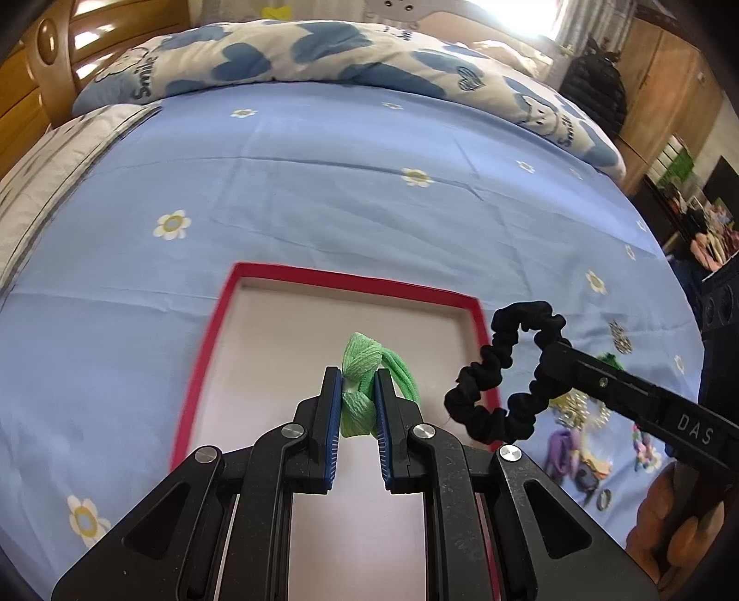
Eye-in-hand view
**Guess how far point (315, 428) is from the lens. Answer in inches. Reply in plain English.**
Along the camera's viewing axis, point (315, 428) is 3.3 in out.

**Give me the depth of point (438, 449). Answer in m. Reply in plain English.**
The estimated depth of point (438, 449) from the camera is 0.070 m.

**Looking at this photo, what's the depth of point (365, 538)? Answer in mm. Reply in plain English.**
Along the camera's viewing axis, point (365, 538) is 140 mm out.

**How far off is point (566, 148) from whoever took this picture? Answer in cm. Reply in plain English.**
The depth of point (566, 148) is 65.4 cm.

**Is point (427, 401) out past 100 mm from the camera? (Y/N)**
Y

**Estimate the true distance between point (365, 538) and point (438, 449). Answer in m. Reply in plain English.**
Point (365, 538) and point (438, 449) are 0.133 m apart.

